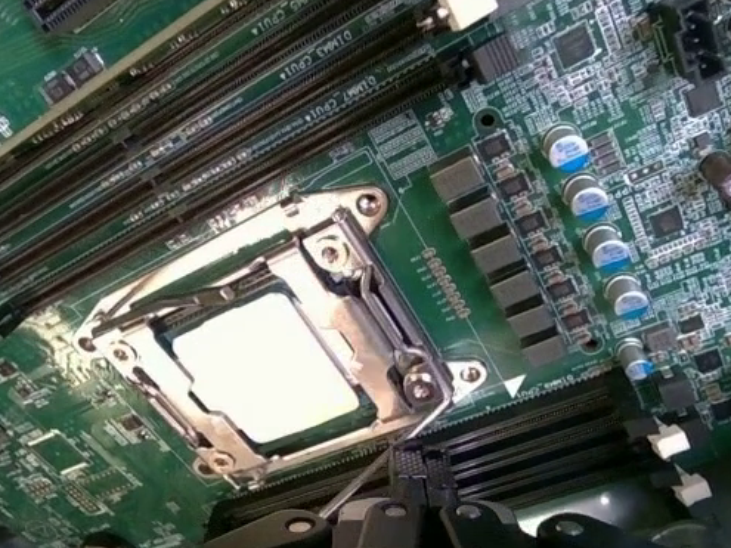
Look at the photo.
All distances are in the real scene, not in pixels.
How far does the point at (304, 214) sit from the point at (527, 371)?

Approx. 3 inches.

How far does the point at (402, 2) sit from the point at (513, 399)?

Approx. 4 inches.

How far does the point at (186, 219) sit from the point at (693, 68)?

Approx. 4 inches.

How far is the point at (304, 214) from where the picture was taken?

Approx. 5 inches.

